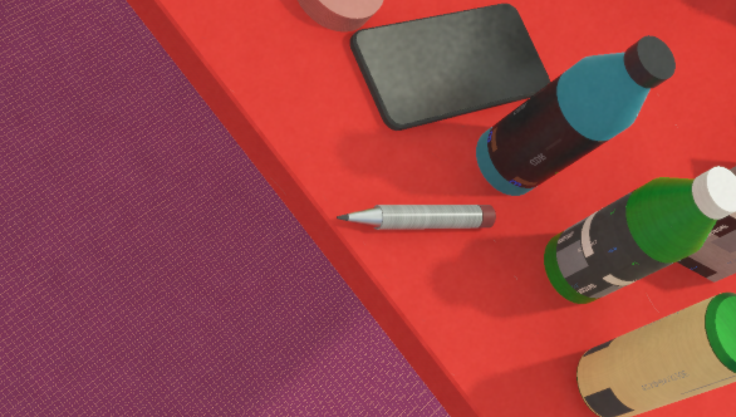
Prompt: What is the Euclidean distance between the phone located at (449, 64) and the bottle located at (639, 234)? Reply in plain English.
Response: Going straight from the phone located at (449, 64) to the bottle located at (639, 234) covers 7.6 inches.

Prompt: I need to know which of the can located at (675, 357) and the phone located at (449, 64) is farther from the camera. Reply in plain English.
Response: As for the can located at (675, 357) and the phone located at (449, 64), the farther away is the phone.

Prompt: For this image, determine the depth of the spot at pixel (648, 202). Reply in plain English.
Response: The spot at pixel (648, 202) lies at roughly 29.3 inches from the camera.

